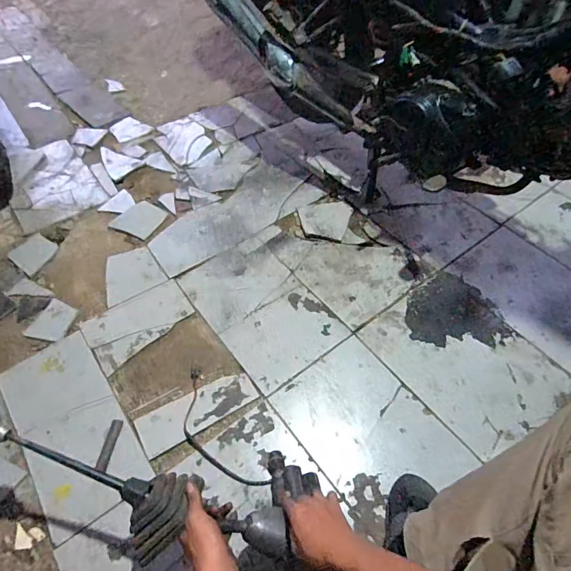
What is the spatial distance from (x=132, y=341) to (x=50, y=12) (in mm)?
1691

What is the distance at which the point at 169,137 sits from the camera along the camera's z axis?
52.65 inches

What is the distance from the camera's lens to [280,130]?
4.396 ft

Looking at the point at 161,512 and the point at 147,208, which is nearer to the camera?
the point at 161,512

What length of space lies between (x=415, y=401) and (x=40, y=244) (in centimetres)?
99.8

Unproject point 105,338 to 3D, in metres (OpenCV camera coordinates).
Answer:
(-0.405, 0.120, 0.919)

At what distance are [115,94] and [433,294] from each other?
4.238 ft

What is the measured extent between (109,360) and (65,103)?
3.393 feet

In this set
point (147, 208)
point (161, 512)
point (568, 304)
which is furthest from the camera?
point (147, 208)

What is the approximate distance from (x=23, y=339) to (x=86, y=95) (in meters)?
0.98

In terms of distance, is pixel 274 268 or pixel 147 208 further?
pixel 147 208

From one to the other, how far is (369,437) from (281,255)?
49.3cm

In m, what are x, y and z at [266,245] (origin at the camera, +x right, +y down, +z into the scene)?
(-0.050, -0.106, 1.087)

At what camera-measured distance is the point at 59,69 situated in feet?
5.04

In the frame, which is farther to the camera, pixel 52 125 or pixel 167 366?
pixel 52 125

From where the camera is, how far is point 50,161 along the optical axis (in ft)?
4.12

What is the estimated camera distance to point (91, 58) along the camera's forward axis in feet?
5.15

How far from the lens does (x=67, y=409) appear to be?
2.716 ft

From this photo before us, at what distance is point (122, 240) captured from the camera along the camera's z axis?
1096mm

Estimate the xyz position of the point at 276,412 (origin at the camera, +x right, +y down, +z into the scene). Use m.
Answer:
(-0.019, 0.256, 0.826)

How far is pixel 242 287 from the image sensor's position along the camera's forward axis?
101.3 centimetres

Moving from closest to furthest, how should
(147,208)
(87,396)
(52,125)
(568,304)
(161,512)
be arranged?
(161,512), (87,396), (568,304), (147,208), (52,125)

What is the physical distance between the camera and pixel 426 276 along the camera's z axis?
3.324 feet
